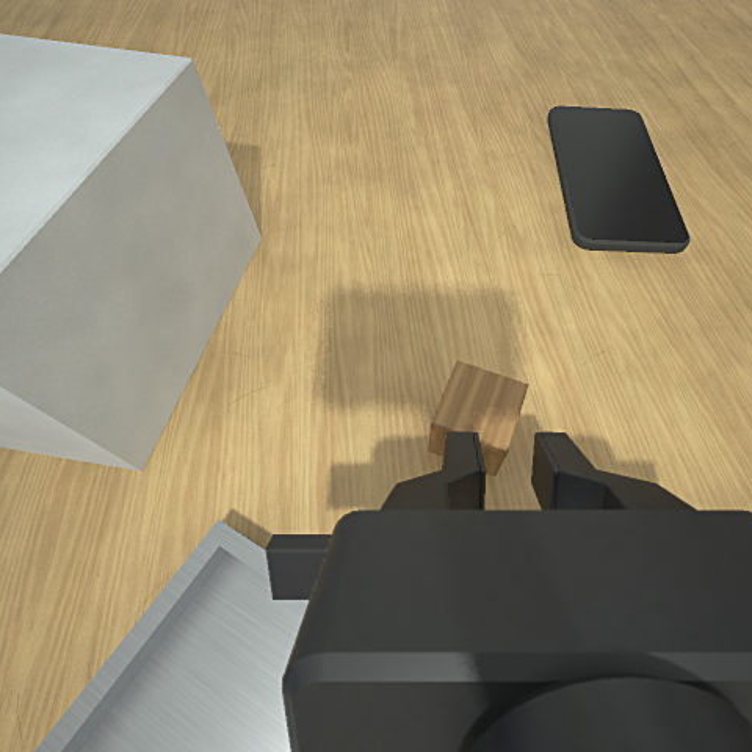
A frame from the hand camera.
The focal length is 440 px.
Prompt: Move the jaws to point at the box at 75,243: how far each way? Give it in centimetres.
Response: 13.8 left; 7.1 up

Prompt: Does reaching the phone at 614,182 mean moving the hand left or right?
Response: right

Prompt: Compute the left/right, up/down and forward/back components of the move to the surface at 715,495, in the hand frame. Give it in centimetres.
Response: 9.8 right; 3.5 down; 3.0 forward

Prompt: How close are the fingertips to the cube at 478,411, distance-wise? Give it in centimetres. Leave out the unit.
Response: 2.6

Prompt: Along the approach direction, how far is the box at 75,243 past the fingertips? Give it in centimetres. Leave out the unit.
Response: 0.9

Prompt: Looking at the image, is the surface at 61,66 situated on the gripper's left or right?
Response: left

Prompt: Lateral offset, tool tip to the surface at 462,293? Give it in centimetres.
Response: 0.9 left

